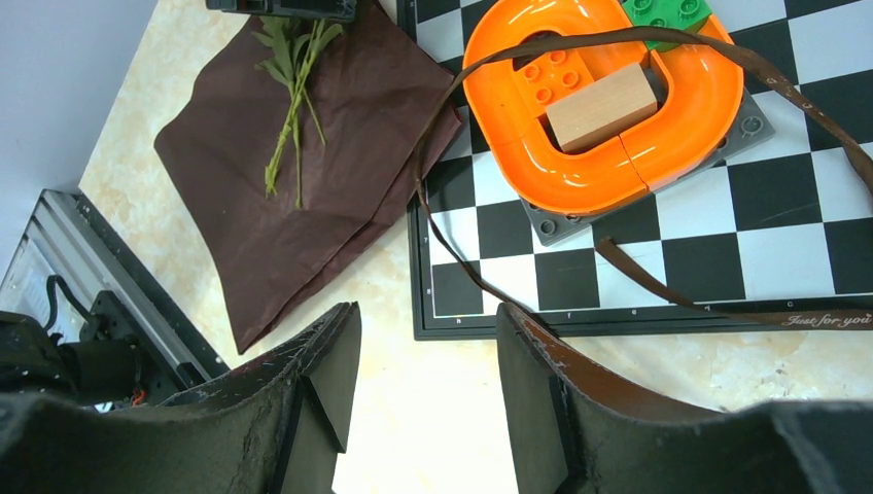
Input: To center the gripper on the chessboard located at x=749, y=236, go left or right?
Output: right
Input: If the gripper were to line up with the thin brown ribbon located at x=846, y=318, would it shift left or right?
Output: right
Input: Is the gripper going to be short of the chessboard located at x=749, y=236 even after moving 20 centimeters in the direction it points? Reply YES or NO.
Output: NO.
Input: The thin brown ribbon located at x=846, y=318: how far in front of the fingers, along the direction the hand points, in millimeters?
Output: 26
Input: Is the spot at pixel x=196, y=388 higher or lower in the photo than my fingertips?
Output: Lower.
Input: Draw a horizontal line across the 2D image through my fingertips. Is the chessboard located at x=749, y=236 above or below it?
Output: Above.
